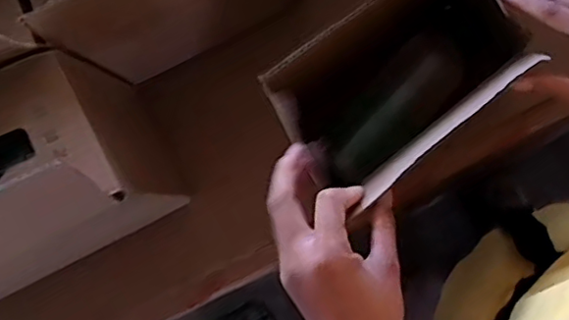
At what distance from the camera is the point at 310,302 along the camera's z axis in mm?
375

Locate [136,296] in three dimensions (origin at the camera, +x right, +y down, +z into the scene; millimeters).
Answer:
(-142, 134, 665)

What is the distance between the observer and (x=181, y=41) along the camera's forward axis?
0.561 metres

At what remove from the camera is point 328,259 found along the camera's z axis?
0.362 metres

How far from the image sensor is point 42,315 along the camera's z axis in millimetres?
636

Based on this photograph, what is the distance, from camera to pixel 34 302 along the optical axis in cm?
63.5

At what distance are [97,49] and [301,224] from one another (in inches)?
10.11

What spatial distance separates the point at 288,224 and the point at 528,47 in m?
0.234

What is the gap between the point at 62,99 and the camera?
47.1 cm

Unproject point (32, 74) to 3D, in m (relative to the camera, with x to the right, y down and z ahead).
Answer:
(-0.183, -0.069, 0.478)

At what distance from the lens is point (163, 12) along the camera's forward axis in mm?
508

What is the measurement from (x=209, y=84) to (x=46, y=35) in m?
0.259

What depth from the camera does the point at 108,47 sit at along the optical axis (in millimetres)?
529

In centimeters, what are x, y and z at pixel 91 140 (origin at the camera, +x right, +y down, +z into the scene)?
(-13.7, -1.8, 46.9)

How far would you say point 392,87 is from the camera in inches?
21.83

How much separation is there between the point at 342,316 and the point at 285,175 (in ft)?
0.323
